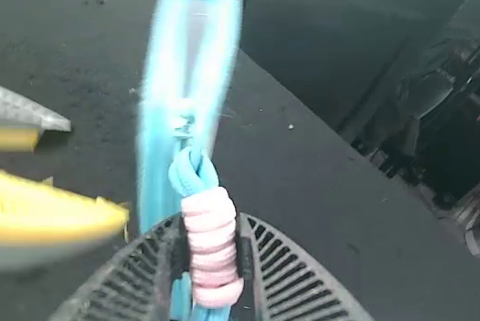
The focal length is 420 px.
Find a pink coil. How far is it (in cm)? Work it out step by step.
Pixel: (208, 210)
Edges: (206, 191), (221, 306)
Size in pixels = √((221 − 206)² + (306 − 191)²) = 116 px
Physical size ≈ 3.5 cm
Distance from the camera = focal length × physical size / size in pixels = 420 × 3.5 / 116 = 12.7 cm
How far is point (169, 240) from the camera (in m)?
0.115
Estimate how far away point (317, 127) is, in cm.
52.9
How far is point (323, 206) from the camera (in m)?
0.437
